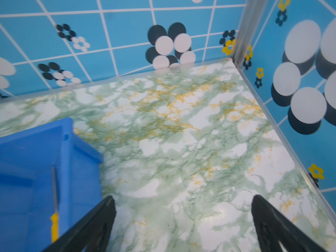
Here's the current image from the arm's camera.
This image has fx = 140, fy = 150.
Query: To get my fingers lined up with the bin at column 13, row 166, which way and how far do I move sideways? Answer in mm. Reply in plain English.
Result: Measured sideways from the fingers, the position of the bin at column 13, row 166 is 289 mm left.
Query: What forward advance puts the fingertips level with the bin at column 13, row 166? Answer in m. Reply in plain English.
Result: In the gripper's forward direction, the gap from the tips to the bin at column 13, row 166 measures 0.132 m.
